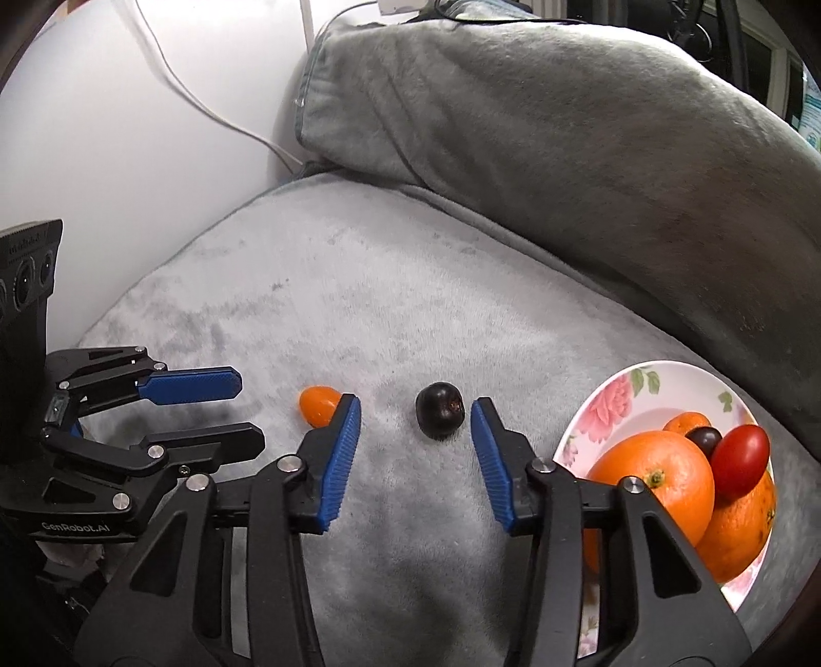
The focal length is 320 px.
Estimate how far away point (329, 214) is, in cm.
31.4
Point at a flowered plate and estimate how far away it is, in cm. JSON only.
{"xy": [645, 394], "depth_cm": 14.1}
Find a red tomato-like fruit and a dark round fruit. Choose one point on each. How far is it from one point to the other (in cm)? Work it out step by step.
Red tomato-like fruit: pixel (317, 401), depth: about 16.1 cm
Dark round fruit: pixel (440, 408), depth: about 15.2 cm
Gap in the image plane: about 6.5 cm
Depth gap = 16.1 - 15.2 = 0.9 cm
Distance = sqrt(gap in the image plane^2 + depth gap^2) = sqrt(6.5^2 + 0.9^2) = 6.6 cm
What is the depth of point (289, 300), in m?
0.237
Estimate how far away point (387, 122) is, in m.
0.293
